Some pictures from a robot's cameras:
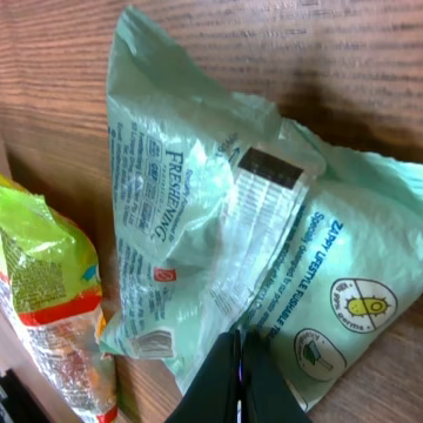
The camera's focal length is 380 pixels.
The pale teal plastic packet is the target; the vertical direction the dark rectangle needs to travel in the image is down.
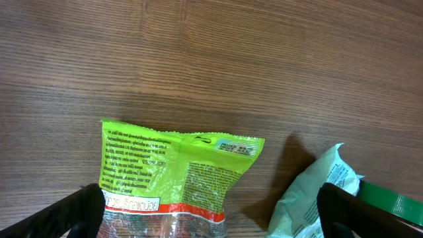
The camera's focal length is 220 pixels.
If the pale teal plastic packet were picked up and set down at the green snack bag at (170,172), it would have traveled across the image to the left.
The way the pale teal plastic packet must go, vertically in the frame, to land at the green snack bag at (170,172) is up.
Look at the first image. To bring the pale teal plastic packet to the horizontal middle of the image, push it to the left.
